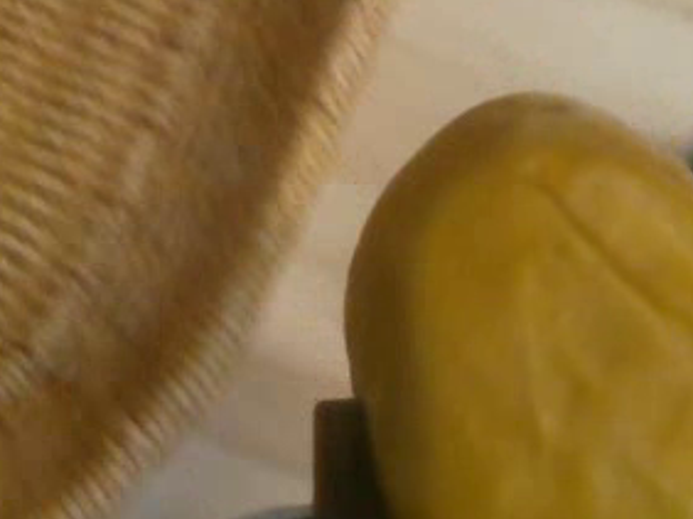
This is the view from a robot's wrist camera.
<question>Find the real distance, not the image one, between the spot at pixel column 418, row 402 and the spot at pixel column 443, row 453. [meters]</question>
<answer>0.006 m</answer>
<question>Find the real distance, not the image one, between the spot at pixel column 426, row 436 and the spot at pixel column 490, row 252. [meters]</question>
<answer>0.020 m</answer>
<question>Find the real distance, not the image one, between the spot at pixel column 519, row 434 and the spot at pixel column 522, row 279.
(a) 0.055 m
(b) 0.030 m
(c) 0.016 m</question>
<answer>(c)</answer>
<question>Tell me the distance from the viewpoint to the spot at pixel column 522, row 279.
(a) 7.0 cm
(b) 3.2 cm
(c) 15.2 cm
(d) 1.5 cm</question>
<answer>(c)</answer>
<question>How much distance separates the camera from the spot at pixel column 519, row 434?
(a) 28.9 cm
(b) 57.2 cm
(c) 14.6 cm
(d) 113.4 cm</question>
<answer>(c)</answer>
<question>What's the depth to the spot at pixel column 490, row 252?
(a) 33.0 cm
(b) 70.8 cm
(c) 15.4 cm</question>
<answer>(c)</answer>
